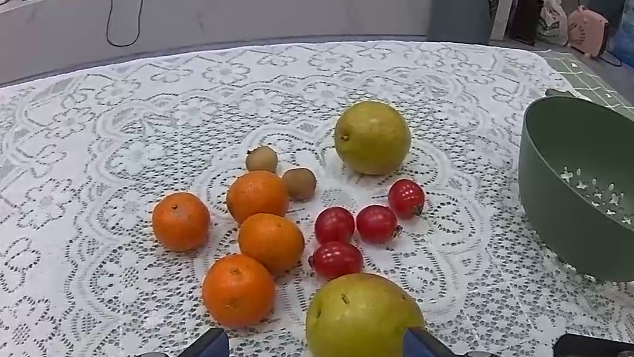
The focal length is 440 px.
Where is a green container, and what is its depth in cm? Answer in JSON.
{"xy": [607, 196], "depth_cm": 38.5}
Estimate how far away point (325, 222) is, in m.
0.31
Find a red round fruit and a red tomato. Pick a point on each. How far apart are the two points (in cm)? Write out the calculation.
Red round fruit: pixel (334, 225), depth ≈ 31.1 cm
Red tomato: pixel (406, 196), depth ≈ 33.8 cm
Offset in the image plane ≈ 6.2 cm
Depth offset = 33.8 - 31.1 = 2.7 cm
Total distance = √(offset in the image plane² + depth offset²) = √(6.2² + 2.7²) = 6.8 cm
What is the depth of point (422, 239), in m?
0.34
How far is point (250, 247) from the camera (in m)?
0.29
